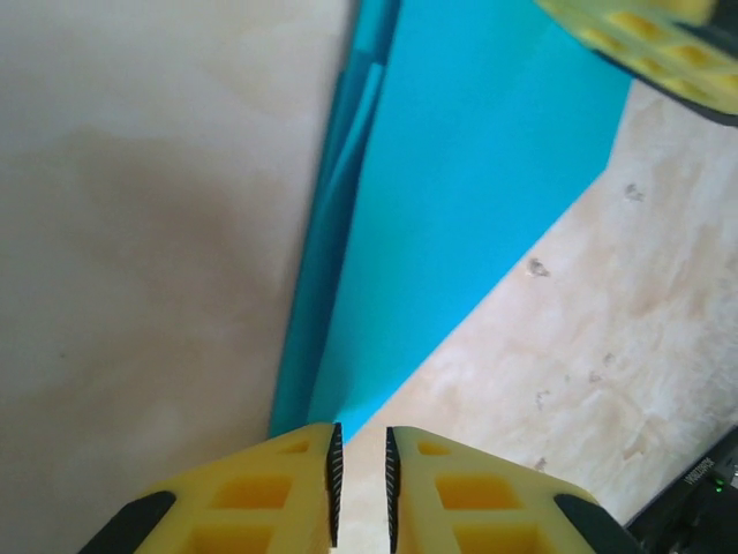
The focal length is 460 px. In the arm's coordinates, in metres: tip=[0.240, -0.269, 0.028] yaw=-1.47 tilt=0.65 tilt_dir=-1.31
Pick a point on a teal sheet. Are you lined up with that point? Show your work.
Teal sheet: pixel (492, 127)
Spot straight below the gripper: (330, 414)
Offset right in the image ≈ 0.044 m
Offset up in the image ≈ 0.062 m
Image right, in the arm's axes = (cos(yaw), sin(yaw)) = (cos(-1.47), sin(-1.47)) = (0.101, -0.995)
Image up, in the arm's axes = (-sin(yaw), cos(yaw)) = (0.995, 0.101)
Move = offset right × image right + offset up × image up = 0.044 × (0.101, -0.995) + 0.062 × (0.995, 0.101) = (0.066, -0.038) m
New position = tip + move = (0.240, -0.269) + (0.066, -0.038) = (0.306, -0.307) m
Distance to move = √(0.066² + (-0.038)²) = 0.076 m
Lined up (within 0.02 m)? 0.076 ≥ 0.02, so no
